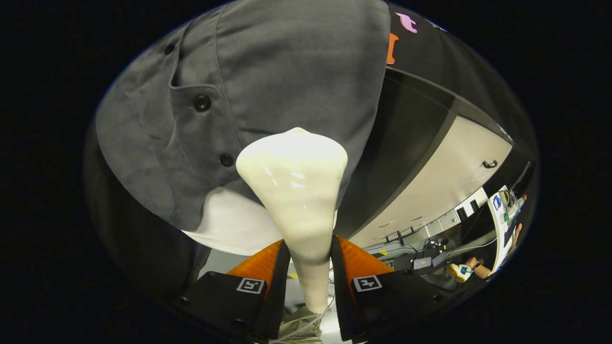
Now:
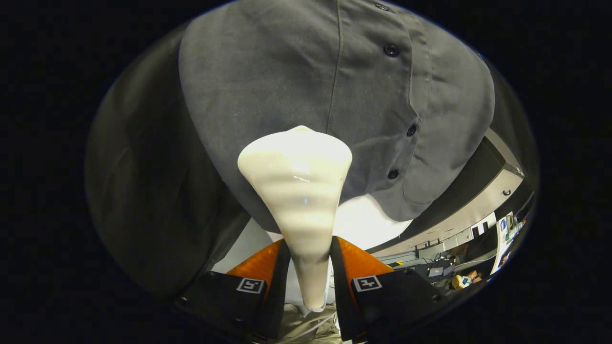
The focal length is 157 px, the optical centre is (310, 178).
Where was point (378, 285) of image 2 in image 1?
on the gripper
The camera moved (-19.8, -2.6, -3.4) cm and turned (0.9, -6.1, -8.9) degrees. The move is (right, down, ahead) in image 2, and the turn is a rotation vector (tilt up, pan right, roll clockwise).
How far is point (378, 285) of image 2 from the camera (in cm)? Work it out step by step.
In image 1: it moves with the camera, so can't triangulate
Estimated depth ≈ 5.7 cm
